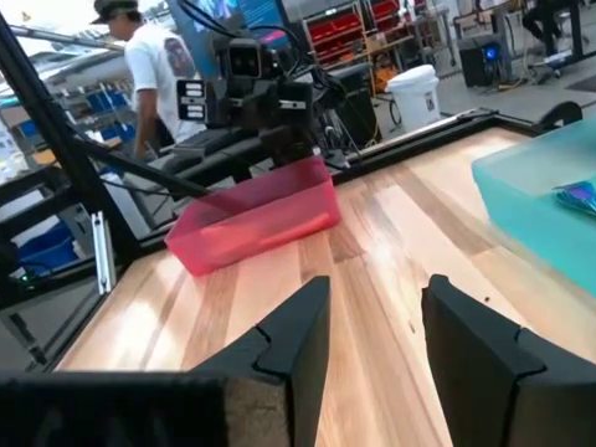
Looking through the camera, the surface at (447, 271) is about 0.373 m away.
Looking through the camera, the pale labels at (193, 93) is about 0.559 m away.
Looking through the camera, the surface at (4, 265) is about 0.880 m away.
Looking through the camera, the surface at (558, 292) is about 0.300 m away.
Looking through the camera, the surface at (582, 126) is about 0.432 m away.
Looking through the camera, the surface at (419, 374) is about 0.285 m away.
